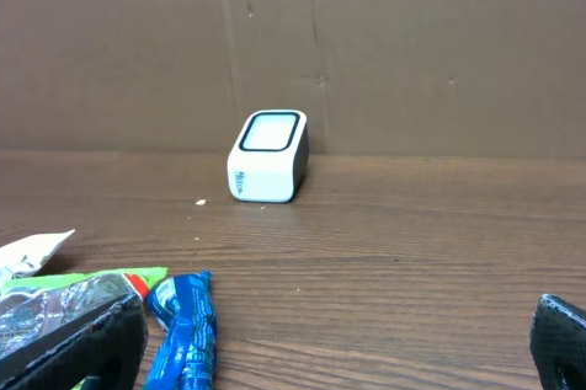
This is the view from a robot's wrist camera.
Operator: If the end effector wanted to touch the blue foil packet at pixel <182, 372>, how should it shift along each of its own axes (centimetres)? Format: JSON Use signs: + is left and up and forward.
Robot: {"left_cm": 9.7, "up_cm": -14.9, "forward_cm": 10.2}
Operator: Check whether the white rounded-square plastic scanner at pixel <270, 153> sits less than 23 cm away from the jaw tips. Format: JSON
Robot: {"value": false}
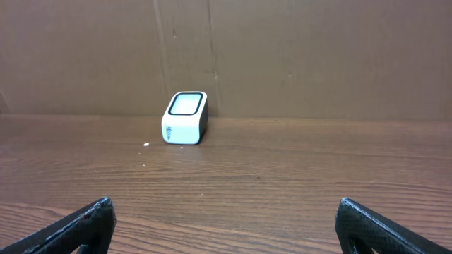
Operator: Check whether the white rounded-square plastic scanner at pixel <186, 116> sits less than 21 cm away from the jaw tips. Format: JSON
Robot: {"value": false}
